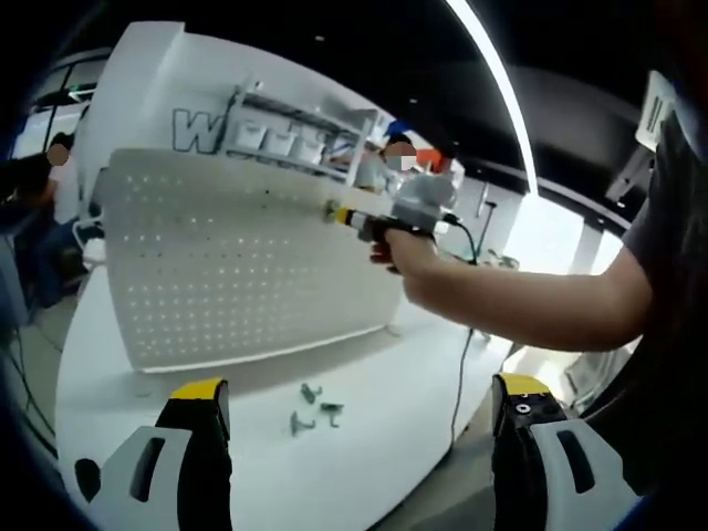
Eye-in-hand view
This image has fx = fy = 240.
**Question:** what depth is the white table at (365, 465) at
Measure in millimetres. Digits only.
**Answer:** 283

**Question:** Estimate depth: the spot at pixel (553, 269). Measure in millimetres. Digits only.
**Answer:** 3953

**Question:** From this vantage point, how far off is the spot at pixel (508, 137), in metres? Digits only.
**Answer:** 2.790

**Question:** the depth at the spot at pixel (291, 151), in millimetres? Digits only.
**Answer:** 2078

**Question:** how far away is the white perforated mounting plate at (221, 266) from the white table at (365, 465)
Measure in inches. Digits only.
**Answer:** 15.3

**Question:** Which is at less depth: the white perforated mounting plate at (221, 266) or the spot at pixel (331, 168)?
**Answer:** white perforated mounting plate at (221, 266)

